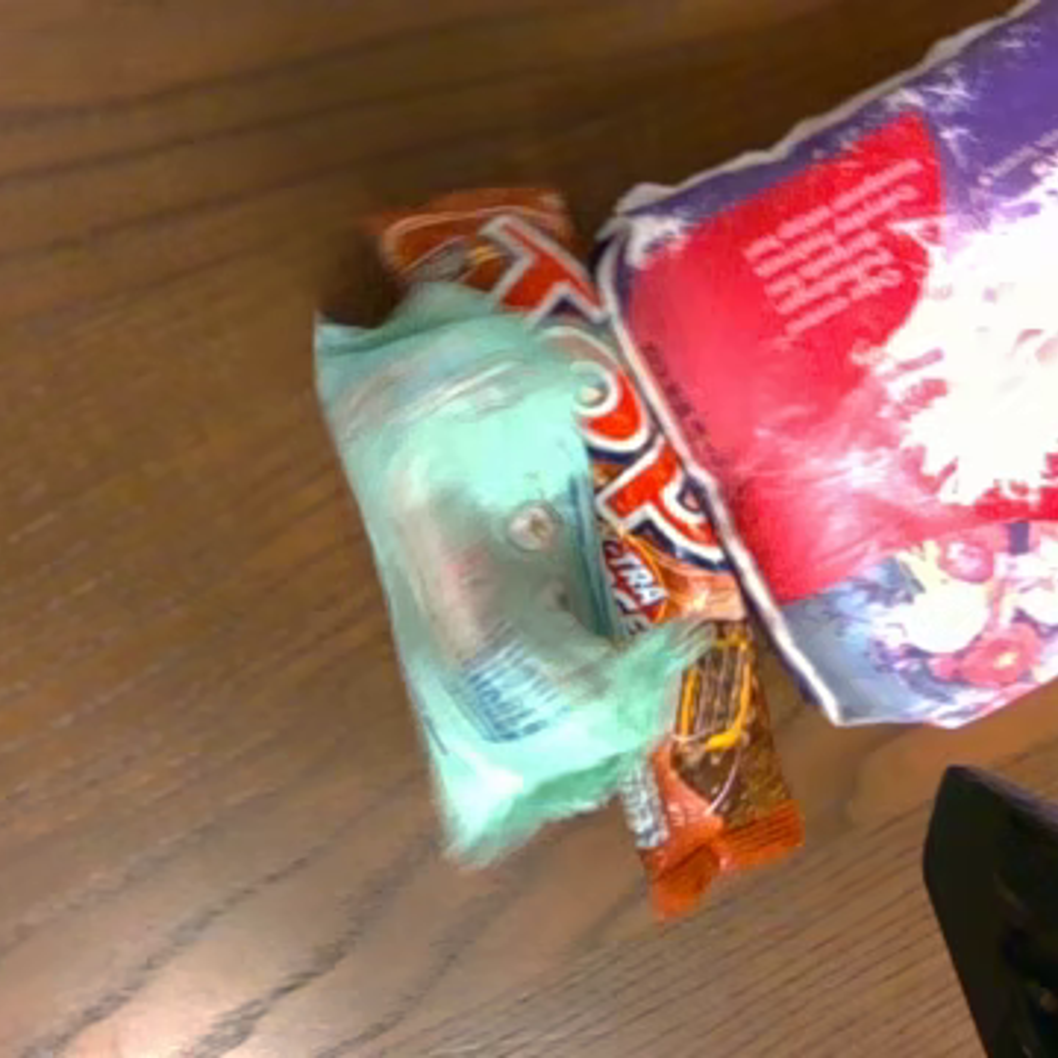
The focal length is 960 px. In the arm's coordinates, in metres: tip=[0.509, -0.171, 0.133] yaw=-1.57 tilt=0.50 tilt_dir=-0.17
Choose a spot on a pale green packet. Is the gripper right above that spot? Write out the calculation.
Pale green packet: at (445, 386)
Where the gripper would land: (371, 703)
Error right in the image ≈ 0.013 m
Error up in the image ≈ 0.068 m
Image right, in the arm's axes = (cos(yaw), sin(yaw)) = (cos(-1.57), sin(-1.57)) = (0.001, -1.000)
Image up, in the arm's axes = (-sin(yaw), cos(yaw)) = (1.000, 0.001)
Move = error right * image right + error up * image up = 0.013 * (0.001, -1.000) + 0.068 * (1.000, 0.001) = (0.068, -0.013) m
New position = tip + move = (0.509, -0.171) + (0.068, -0.013) = (0.577, -0.184) m
Length of the move = sqrt(0.068^2 + (-0.013)^2) = 0.069 m
Lined up (within 0.02 m)? 0.069 >= 0.02, so no
